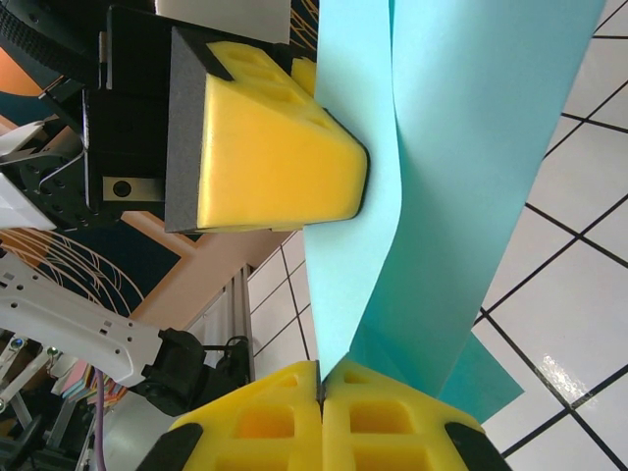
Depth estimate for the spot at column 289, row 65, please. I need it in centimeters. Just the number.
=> 12.4
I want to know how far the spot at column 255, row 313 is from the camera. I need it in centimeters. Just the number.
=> 65.7
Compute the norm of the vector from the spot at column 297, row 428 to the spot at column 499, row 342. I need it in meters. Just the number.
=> 0.306
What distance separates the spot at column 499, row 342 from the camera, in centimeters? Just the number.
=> 31.9
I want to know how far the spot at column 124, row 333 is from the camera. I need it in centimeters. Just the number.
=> 43.7
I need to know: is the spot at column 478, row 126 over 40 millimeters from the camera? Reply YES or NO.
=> YES
